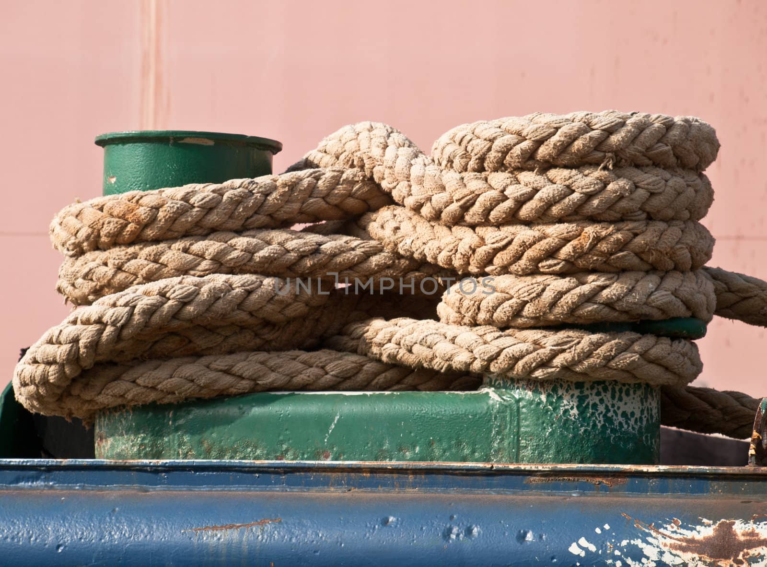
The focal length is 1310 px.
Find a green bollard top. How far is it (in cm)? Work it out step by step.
Position in the image: (181, 159)
Edges: (104, 162), (281, 148)
Size in the image = √((281 - 104)² + (162 - 148)²) = 178 px
Real size ≈ 29.4 cm
Depth = focal length · real size / size in the image = 1310 · 29.4 / 178 = 216.4 cm
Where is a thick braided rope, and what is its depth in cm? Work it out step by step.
Position in the image: (313, 321)
Edges: (51, 330), (695, 348)
Size in the image = √((695 - 51)² + (348 - 330)²) = 644 px
Real size ≈ 100.6 cm
Depth = focal length · real size / size in the image = 1310 · 100.6 / 644 = 204.6 cm
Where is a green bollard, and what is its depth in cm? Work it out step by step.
Position in the image: (366, 417)
Edges: (103, 191), (656, 463)
Size in the image = √((656 - 103)² + (463 - 191)²) = 616 px
Real size ≈ 94.6 cm
Depth = focal length · real size / size in the image = 1310 · 94.6 / 616 = 201.2 cm
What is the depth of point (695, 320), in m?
2.02
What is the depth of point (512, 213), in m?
1.98
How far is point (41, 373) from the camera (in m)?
2.04
